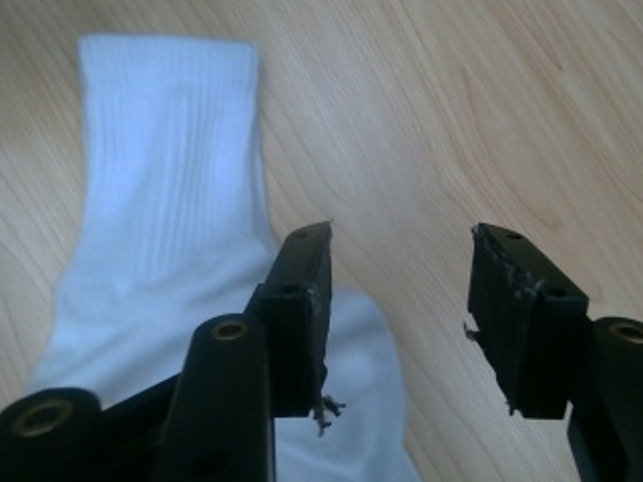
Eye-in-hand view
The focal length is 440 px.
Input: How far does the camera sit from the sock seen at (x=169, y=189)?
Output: Estimated at 7.5 inches.
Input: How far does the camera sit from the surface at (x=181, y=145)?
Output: Estimated at 7.7 inches.
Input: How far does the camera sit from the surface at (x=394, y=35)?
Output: Estimated at 8.8 inches.
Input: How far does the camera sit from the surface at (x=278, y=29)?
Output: Estimated at 8.5 inches.
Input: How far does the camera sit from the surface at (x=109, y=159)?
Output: Estimated at 7.5 inches.
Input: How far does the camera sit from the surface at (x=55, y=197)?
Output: Estimated at 7.3 inches.
